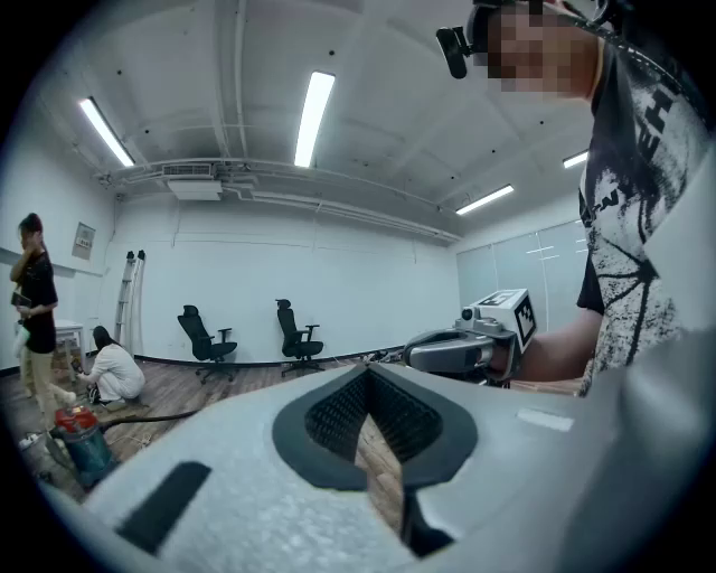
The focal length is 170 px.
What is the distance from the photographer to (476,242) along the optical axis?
12.793 ft

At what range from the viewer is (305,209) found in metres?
3.025

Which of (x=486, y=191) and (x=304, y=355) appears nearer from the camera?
(x=304, y=355)

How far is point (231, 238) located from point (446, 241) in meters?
5.275

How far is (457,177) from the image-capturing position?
3090 mm

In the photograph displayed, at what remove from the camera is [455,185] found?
3.168 meters

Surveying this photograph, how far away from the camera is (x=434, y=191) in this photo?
3715mm

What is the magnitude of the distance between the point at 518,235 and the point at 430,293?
8.140ft

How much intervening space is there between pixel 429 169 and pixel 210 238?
4.310 meters

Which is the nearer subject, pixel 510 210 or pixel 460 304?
pixel 510 210

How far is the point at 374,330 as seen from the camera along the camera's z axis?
132.05 inches

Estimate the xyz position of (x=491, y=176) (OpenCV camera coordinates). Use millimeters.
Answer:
(2684, -2252, 2692)

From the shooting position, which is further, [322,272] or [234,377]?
[322,272]

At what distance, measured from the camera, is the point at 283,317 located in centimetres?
231.8

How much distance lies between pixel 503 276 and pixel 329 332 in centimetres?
395.3

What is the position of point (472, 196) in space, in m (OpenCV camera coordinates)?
(2.694, -2.156, 3.500)

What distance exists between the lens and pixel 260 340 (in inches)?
97.28

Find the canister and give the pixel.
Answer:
(81, 444)
